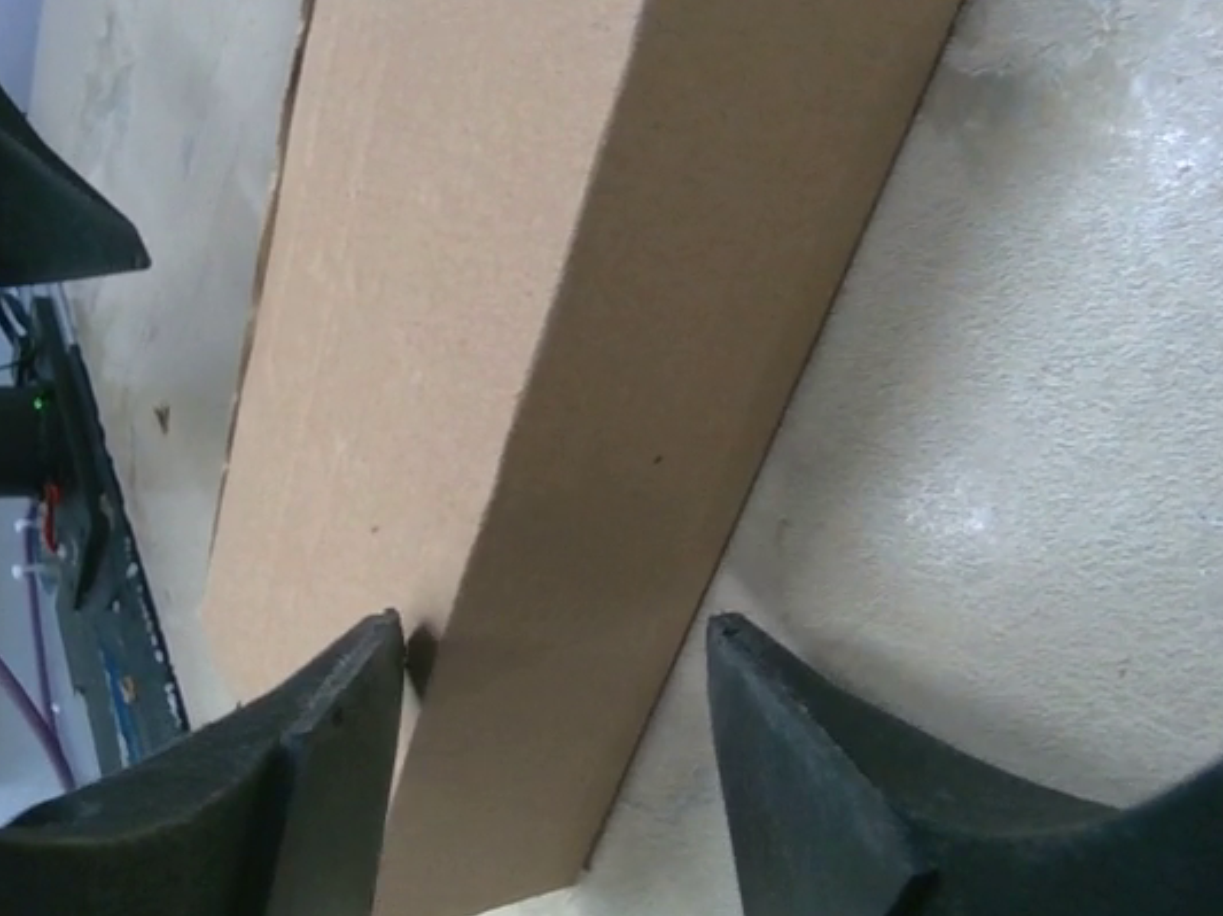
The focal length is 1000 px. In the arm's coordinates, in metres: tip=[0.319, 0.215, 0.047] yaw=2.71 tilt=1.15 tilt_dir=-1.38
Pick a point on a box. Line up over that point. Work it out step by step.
Box: at (620, 47)
Where the gripper would land: (556, 605)
Error right in the picture: about 0.033 m
Error up in the picture: about 0.069 m
Picture right, in the arm's axes = (cos(yaw), sin(yaw)) = (cos(2.71), sin(2.71)) = (-0.908, 0.418)
Picture up, in the arm's axes = (-sin(yaw), cos(yaw)) = (-0.418, -0.908)
Move = error right * picture right + error up * picture up = 0.033 * (-0.908, 0.418) + 0.069 * (-0.418, -0.908) = (-0.059, -0.049) m
New position = tip + move = (0.319, 0.215) + (-0.059, -0.049) = (0.260, 0.166) m
Length of the move = sqrt((-0.059)^2 + (-0.049)^2) = 0.077 m
Lined up to begin with (within 0.02 m)? 0.077 >= 0.02, so no
